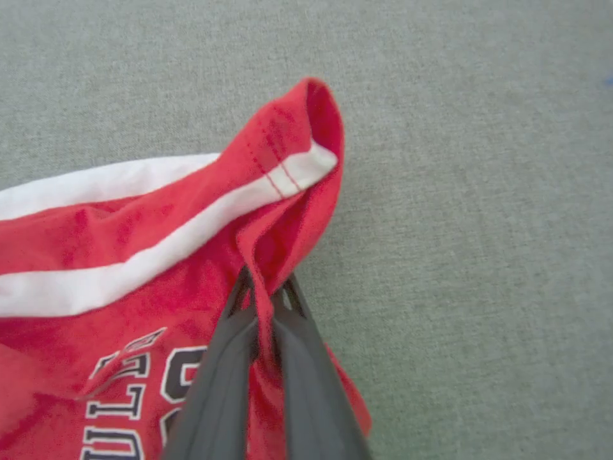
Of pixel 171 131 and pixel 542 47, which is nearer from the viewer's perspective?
pixel 171 131

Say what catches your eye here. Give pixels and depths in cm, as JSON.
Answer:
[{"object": "garment", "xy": [69, 268], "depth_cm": 11.0}]

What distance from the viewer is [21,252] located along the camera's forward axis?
0.107m

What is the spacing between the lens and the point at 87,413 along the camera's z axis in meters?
0.090

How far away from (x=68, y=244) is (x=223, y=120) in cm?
8.8

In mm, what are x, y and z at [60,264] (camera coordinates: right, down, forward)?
(-96, 13, 110)

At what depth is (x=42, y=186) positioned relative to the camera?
123 millimetres

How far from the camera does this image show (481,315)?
0.403ft

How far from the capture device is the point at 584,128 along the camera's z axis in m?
0.165

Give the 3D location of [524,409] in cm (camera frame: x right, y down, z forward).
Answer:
(7.6, 6.3, 11.1)

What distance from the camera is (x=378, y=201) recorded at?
139mm

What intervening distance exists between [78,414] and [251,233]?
8.4 cm

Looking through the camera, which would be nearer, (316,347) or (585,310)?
(316,347)

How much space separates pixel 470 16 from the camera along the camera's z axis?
0.645 ft

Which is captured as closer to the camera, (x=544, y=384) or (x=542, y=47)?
(x=544, y=384)

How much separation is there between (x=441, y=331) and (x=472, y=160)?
0.079 m

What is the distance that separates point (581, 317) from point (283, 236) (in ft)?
0.389

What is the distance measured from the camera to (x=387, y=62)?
17.4cm
